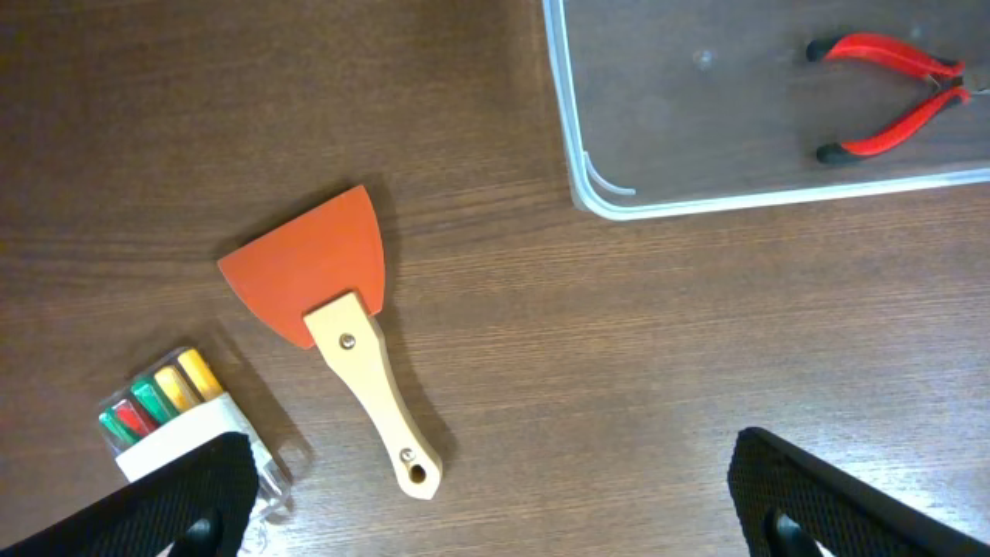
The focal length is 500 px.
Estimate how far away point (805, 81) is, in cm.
29.1
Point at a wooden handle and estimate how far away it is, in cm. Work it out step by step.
Pixel: (345, 331)
Endpoints: (329, 304), (434, 492)
Size in pixels = √((434 − 329)² + (492 − 304)²) = 215 px
True size ≈ 12.5 cm
Distance = focal length × true size ÷ size in pixels = 500 × 12.5 ÷ 215 = 29.1 cm
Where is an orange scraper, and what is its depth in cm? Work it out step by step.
Pixel: (303, 276)
Endpoints: (289, 223), (434, 495)
Size in pixels = √((434 − 289)² + (495 − 223)²) = 308 px
True size ≈ 18.0 cm
Distance = focal length × true size ÷ size in pixels = 500 × 18.0 ÷ 308 = 29.2 cm
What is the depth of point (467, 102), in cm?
29.9
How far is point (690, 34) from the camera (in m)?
0.29
